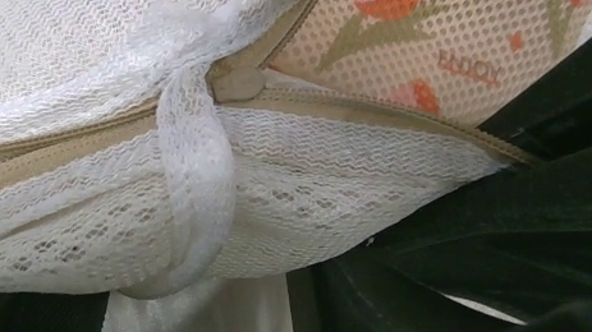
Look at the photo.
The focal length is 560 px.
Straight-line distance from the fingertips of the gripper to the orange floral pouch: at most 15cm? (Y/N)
Y
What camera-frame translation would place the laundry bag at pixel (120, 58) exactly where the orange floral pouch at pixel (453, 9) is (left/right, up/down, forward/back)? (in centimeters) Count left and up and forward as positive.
-8.8, +2.6, +6.9
